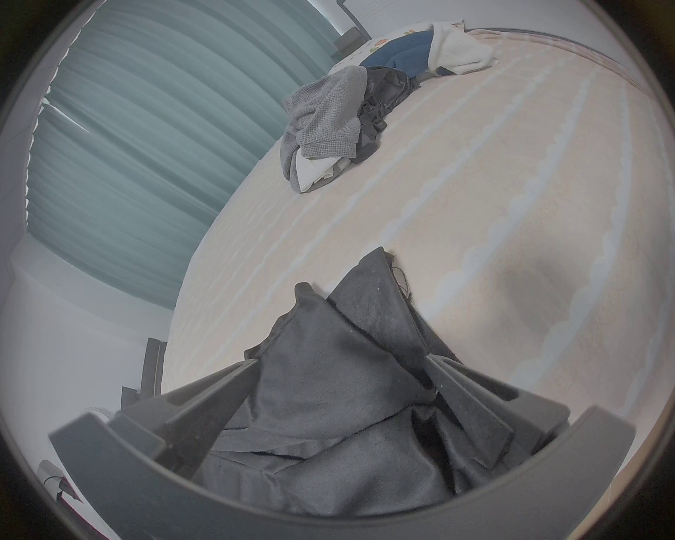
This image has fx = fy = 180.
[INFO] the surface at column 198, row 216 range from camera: 133.3 cm
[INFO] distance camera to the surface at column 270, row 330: 21.8 cm
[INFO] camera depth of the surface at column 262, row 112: 98.3 cm
